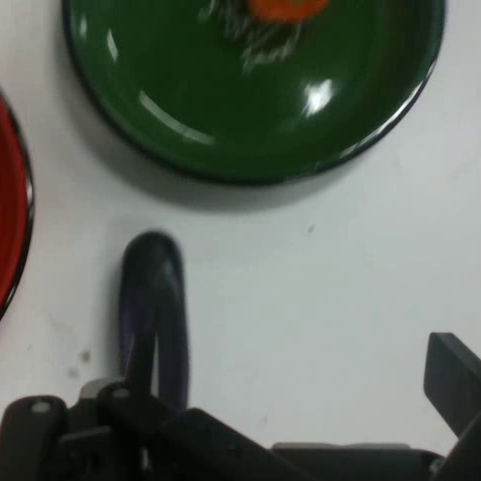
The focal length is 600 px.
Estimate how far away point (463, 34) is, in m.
0.38
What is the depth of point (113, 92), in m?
0.35
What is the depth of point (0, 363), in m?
0.35
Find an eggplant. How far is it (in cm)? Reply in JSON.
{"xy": [153, 311], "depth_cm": 31.4}
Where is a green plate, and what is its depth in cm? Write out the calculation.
Position in the image: (167, 109)
Edge pixels: (87, 92), (420, 92)
Size in the image = 420 − 87 = 333 px
True size ≈ 19.0 cm
Distance = focal length × true size ÷ size in the image = 600 × 19.0 ÷ 333 = 34.2 cm
